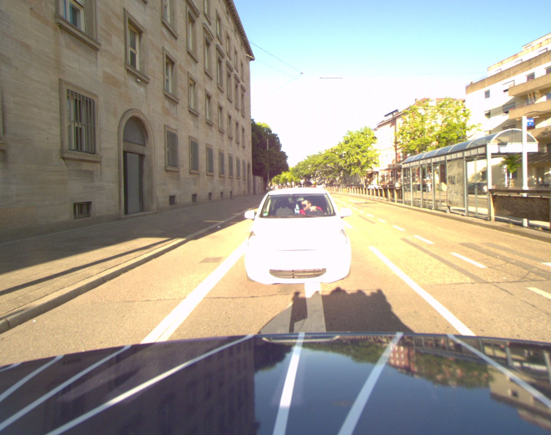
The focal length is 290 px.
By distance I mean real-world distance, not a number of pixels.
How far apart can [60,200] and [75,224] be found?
3.13ft

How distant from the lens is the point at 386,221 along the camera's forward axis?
11.6 meters

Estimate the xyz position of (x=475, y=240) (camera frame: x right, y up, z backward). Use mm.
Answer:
(5424, -610, -7422)

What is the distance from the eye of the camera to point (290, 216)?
6.53 meters

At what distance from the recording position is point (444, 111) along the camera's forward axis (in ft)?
125

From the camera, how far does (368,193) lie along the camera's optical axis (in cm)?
2701

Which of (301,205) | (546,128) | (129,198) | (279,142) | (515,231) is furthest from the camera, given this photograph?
(279,142)

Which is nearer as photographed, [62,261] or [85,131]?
[62,261]

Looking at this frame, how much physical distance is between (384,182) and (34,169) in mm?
65478

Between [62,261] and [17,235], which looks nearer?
[62,261]

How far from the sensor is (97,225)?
36.3ft

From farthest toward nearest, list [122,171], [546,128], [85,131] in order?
1. [546,128]
2. [122,171]
3. [85,131]

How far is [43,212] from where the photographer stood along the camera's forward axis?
8.98 m

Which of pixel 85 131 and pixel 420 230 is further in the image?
pixel 85 131

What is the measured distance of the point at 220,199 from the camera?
25.9 meters

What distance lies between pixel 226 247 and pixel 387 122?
6373 centimetres

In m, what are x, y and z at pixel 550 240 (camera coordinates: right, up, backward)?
(6.56, -0.56, -6.38)

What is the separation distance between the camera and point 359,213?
15.1m

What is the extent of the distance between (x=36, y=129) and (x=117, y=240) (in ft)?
12.4

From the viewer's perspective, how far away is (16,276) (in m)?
5.78

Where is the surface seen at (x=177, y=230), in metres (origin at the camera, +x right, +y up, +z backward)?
(-3.49, -0.42, -10.95)

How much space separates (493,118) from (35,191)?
46005mm

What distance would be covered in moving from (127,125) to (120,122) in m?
0.93
